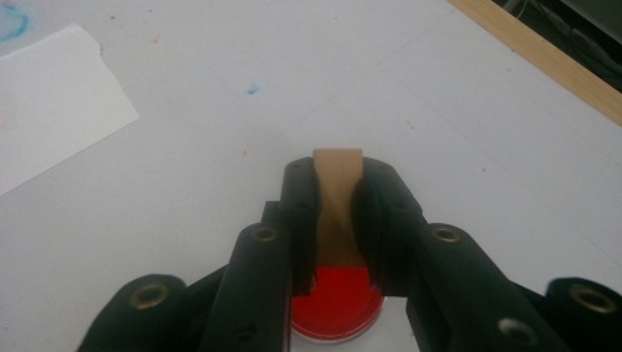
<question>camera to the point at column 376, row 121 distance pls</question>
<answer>Depth: 27.3 centimeters.</answer>
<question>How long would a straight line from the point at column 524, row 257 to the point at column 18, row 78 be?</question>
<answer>Somewhere around 39.9 centimeters.</answer>
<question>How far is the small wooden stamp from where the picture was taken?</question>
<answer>I'd say 9.6 centimeters.</answer>
